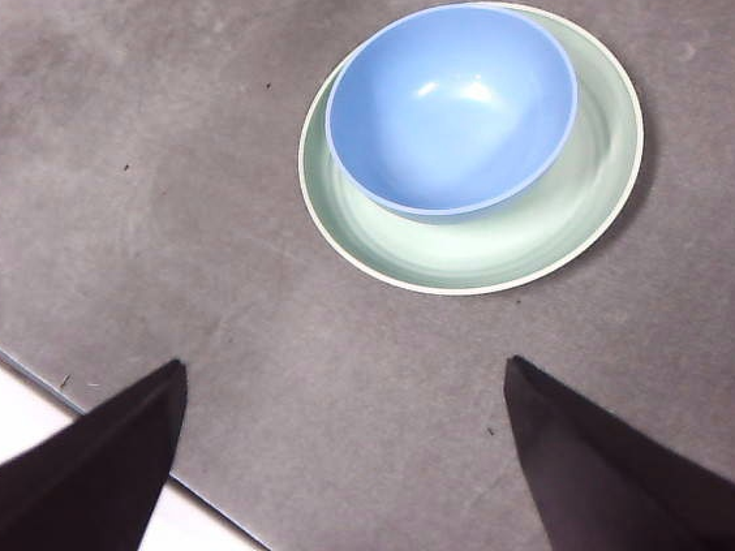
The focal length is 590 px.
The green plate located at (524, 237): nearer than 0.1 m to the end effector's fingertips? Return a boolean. False
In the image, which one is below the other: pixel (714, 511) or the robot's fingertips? Pixel (714, 511)
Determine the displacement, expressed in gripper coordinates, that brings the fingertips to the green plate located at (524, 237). 0.104 m to the right; 0.052 m down; 0.215 m forward
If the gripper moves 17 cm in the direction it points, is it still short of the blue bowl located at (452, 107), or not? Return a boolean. True
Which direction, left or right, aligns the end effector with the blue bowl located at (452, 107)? Right
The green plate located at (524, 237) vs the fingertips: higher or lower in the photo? Higher
